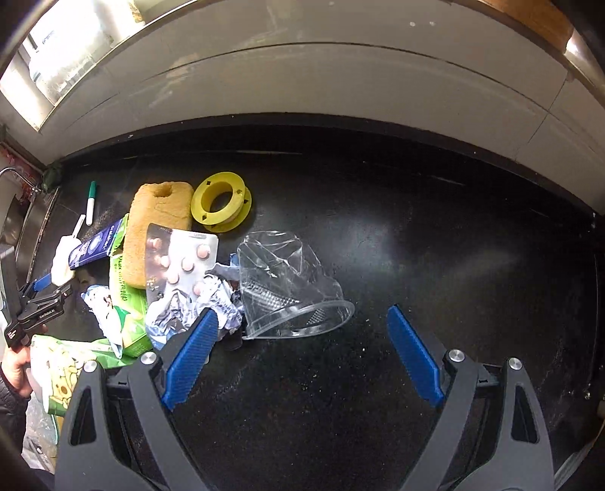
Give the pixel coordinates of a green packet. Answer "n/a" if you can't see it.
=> (129, 302)
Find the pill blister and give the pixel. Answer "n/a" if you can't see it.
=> (178, 261)
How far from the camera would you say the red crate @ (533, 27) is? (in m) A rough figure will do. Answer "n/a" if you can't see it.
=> n/a
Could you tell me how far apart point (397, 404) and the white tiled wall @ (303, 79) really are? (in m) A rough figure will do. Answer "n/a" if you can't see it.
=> Best guess: 0.27 m.
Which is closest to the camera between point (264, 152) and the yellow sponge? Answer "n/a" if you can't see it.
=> The nearer one is the yellow sponge.
